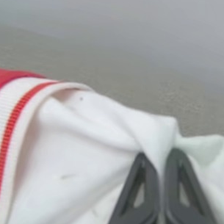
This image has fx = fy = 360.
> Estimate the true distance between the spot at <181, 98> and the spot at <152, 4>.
25.9cm
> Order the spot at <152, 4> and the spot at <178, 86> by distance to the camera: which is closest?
The spot at <178, 86>
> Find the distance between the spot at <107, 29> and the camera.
74.0cm
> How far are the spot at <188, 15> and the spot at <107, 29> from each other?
17.4cm
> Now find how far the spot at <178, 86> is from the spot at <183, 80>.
1.6cm
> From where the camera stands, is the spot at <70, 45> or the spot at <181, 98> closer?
The spot at <181, 98>
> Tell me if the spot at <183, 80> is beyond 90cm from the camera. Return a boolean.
False
